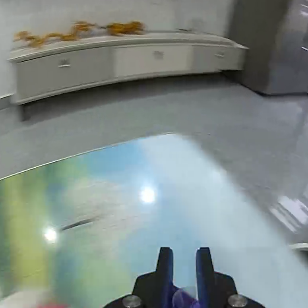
In camera coordinates, the surface at x=76, y=15 has a depth of 1.41 m.
The z-distance from the camera to the surface at x=9, y=244 is 0.24 m.
The distance from the camera to the surface at x=306, y=28 is 1.67 m.
Looking at the surface at x=168, y=173 and the surface at x=176, y=16, what sits nearer the lens is the surface at x=168, y=173.
The surface at x=266, y=114 has a depth from the camera of 1.69 m.
